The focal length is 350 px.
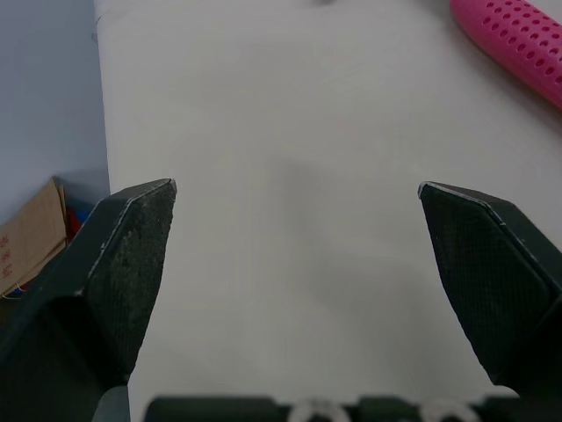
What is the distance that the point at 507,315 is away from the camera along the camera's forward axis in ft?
0.204

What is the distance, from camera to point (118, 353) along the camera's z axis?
0.062 meters

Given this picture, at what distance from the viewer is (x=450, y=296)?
0.081 metres

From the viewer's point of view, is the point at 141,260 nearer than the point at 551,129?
Yes

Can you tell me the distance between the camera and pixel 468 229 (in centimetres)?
7.4

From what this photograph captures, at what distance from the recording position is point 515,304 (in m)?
0.060

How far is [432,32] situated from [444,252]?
14.0 centimetres

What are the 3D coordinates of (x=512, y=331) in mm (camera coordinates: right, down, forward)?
(42, 22, 61)

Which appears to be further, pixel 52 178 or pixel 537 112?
pixel 52 178

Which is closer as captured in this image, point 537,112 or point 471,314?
point 471,314

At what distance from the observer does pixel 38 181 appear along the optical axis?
0.849 m

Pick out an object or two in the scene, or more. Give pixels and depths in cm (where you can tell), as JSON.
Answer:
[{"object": "cardboard box", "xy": [31, 236]}, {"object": "hammer handle", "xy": [514, 40], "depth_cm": 14.6}]

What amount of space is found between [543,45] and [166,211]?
0.527ft

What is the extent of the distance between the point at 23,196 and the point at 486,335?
1078 millimetres

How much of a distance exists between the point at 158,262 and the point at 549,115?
0.507 ft

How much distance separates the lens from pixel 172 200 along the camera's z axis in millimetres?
97

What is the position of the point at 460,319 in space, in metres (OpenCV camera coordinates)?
(0.040, 0.025, 0.077)

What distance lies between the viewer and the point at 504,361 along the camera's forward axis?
63 mm
